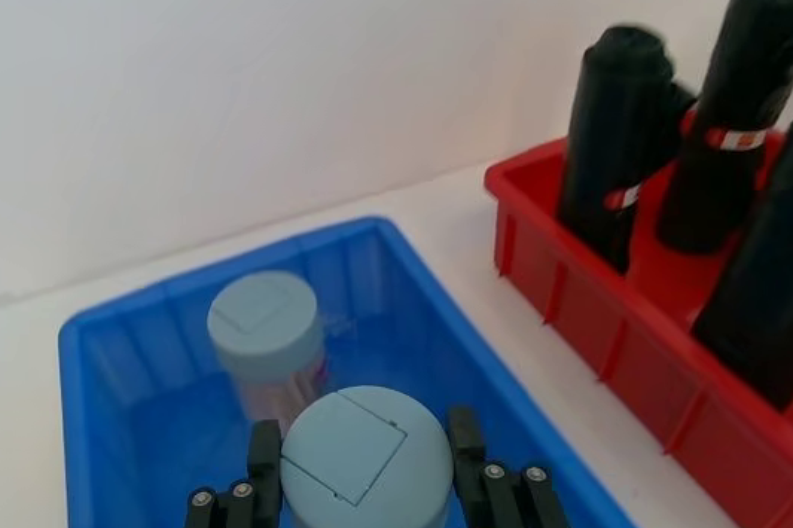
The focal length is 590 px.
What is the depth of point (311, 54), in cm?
36.6
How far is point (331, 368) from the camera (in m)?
0.325
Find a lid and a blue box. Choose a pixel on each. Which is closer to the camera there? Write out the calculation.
Lid: at (264, 323), depth ≈ 24.6 cm
Blue box: at (153, 423), depth ≈ 30.6 cm
Comparison: 24.6 < 30.6
Closer to the camera: lid
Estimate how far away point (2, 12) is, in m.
0.292
